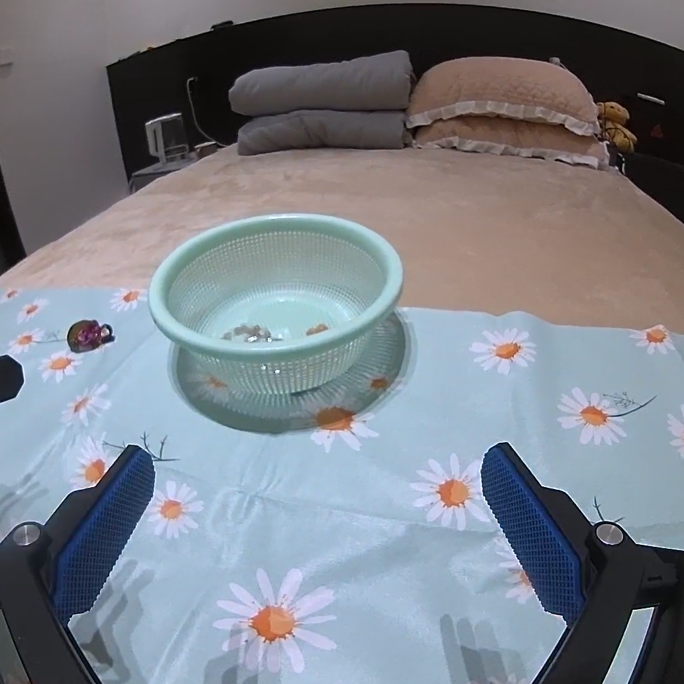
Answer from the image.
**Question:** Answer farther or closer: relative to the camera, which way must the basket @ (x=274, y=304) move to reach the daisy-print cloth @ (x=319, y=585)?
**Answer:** closer

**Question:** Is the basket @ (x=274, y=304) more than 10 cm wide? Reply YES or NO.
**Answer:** YES

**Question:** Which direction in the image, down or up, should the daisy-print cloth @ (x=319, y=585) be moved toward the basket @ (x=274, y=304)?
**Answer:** up

